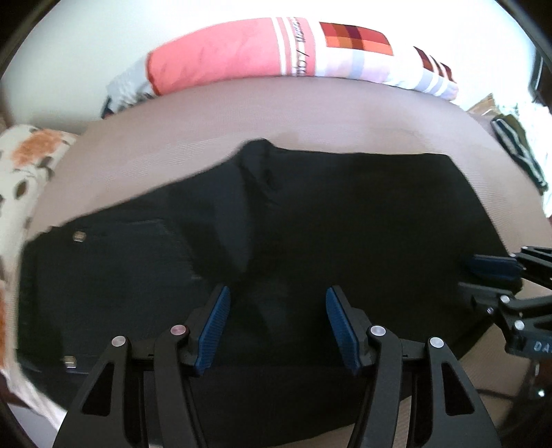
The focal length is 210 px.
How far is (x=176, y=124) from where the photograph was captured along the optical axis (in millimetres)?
278

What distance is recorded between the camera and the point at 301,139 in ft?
0.78

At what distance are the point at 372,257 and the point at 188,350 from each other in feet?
0.43

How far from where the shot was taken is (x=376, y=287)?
131 millimetres

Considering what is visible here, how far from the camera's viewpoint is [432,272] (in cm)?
13.3

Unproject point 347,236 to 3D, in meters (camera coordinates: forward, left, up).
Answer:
(0.153, -0.053, -0.002)

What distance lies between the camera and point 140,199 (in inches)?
6.72

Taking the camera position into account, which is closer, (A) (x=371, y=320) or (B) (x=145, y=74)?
(A) (x=371, y=320)

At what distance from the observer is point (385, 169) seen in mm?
196

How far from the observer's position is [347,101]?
1.020ft

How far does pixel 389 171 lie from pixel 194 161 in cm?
21.6

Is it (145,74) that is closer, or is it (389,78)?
(145,74)

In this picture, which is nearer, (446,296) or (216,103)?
(446,296)

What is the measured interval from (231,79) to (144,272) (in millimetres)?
443

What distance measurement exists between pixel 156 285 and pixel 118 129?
0.38 m

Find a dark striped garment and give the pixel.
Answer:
(518, 151)

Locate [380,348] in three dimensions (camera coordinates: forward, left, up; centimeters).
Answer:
(6.4, -3.8, -4.3)

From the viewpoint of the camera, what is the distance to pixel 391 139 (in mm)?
248
